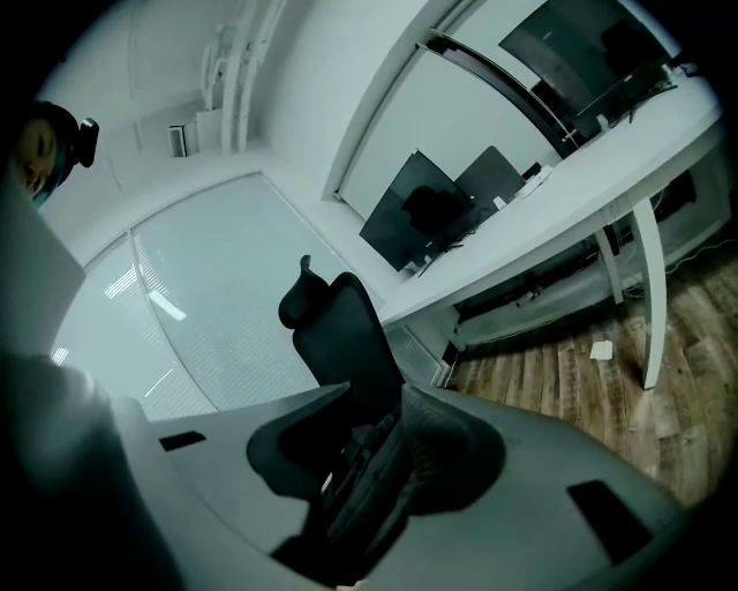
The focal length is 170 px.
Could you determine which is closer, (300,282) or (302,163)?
(300,282)

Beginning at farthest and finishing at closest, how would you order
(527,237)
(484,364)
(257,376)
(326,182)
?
(326,182)
(484,364)
(257,376)
(527,237)

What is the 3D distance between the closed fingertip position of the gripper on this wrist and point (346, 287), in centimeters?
43.2

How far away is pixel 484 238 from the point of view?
0.591m

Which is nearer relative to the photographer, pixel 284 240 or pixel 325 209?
pixel 284 240

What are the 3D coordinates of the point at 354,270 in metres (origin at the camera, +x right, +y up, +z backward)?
(-0.138, 0.194, -1.303)

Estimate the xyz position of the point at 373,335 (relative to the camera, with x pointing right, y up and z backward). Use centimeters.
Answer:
(0.0, -11.2, -50.1)

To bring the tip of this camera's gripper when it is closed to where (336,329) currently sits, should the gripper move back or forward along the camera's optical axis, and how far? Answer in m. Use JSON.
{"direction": "forward", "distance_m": 0.491}

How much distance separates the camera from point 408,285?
109.0 centimetres

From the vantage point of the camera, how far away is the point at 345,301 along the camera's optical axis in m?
0.544

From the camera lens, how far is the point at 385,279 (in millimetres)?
1387

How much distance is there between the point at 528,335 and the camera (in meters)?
0.900

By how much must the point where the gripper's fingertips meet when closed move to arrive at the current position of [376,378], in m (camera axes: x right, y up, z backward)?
(0.018, -0.204, -0.417)

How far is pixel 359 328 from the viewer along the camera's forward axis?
529mm

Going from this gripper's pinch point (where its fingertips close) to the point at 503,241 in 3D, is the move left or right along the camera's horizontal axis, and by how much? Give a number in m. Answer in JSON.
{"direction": "right", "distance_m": 0.385}

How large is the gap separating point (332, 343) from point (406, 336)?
0.777 meters

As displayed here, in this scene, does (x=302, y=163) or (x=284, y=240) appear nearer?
(x=284, y=240)

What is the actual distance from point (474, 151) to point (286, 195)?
1425 mm

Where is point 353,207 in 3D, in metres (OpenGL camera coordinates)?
(-0.178, 0.814, -1.492)

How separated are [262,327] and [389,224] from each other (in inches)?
36.72

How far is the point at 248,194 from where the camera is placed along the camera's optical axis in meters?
1.144

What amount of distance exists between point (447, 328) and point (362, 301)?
1.115m

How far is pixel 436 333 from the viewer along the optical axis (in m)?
1.398

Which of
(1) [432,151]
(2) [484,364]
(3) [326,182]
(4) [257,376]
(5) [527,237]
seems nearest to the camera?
(5) [527,237]

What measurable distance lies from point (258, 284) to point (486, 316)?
1728 mm

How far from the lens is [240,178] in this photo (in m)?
1.159

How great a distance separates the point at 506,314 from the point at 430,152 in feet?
4.153
